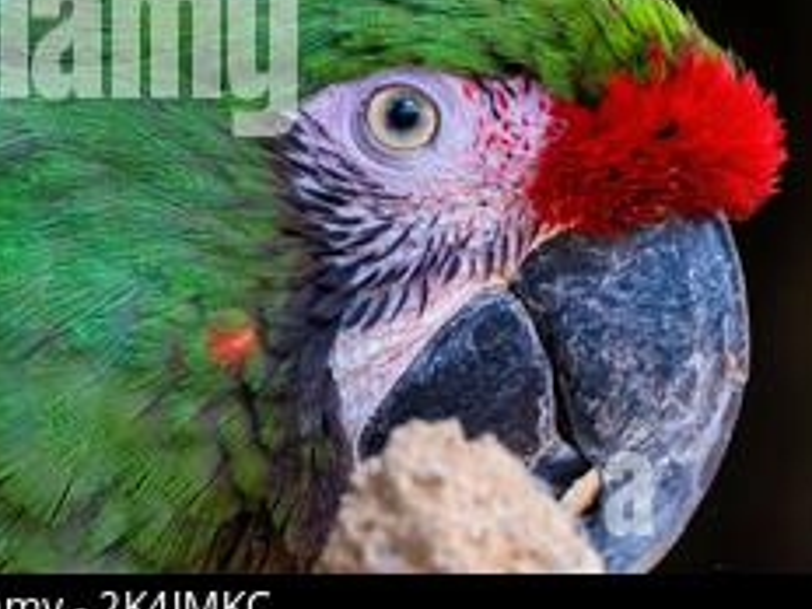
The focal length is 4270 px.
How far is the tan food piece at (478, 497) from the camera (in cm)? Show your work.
Endpoints: (316, 565), (605, 565)
Actual size ≈ 4.4 cm
Apparent size = 605 − 316 = 289 px
Distance = focal length × actual size ÷ apparent size = 4270 × 4.4 ÷ 289 = 65.0 cm
